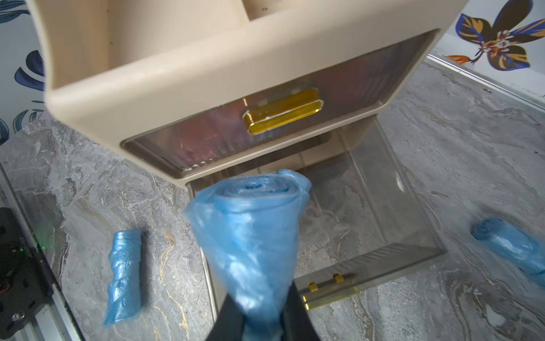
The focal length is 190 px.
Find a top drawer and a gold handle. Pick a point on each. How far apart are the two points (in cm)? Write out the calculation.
Top drawer: at (182, 147), depth ~ 13.3 cm
Gold handle: at (296, 107), depth ~ 11.8 cm
Offset across the image ~ 7.9 cm
Depth offset = 13.3 - 11.8 = 1.5 cm
Total distance = sqrt(offset across the image**2 + depth offset**2) = sqrt(7.9**2 + 1.5**2) = 8.0 cm
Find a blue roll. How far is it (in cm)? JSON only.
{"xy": [123, 288], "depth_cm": 25.9}
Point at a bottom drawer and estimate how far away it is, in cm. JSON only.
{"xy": [368, 238], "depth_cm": 27.7}
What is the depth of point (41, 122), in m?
0.414
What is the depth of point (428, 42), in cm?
11.5
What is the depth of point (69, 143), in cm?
38.6
